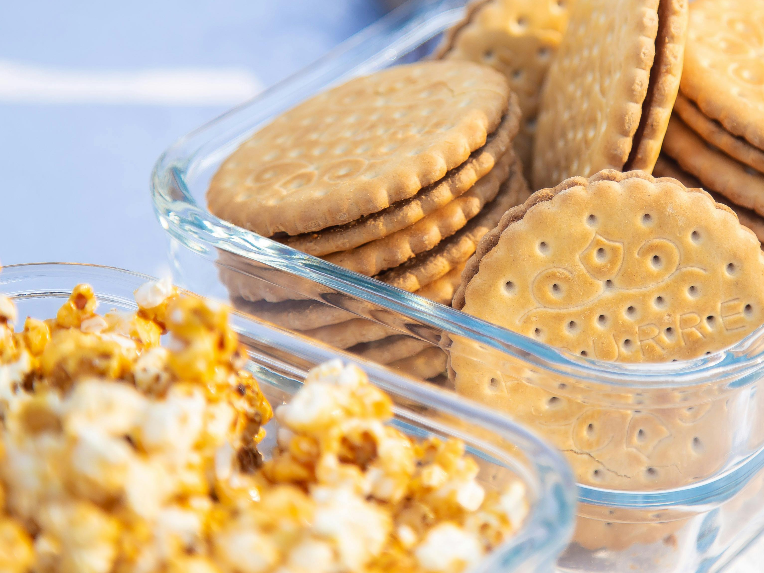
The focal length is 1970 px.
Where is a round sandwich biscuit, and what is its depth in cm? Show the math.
Pixel: (616, 312)
Edges: (616, 173), (616, 486)
Size in pixels = 486 - 173 = 313 px
Real size ~ 6.0 cm
Distance from the camera = focal length * real size / size in pixels = 1970 * 6.0 / 313 = 37.8 cm
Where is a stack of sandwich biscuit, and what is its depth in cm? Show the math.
Pixel: (376, 196)
Edges: (240, 305), (507, 84)
Size in pixels = sqrt((507 - 240)**2 + (305 - 84)**2) = 347 px
Real size ~ 6.9 cm
Distance from the camera = focal length * real size / size in pixels = 1970 * 6.9 / 347 = 39.2 cm
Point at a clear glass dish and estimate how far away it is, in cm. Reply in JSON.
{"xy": [615, 406], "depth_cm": 35.9}
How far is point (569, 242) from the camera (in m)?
0.37
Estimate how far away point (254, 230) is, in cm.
39.2
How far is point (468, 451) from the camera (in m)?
0.35
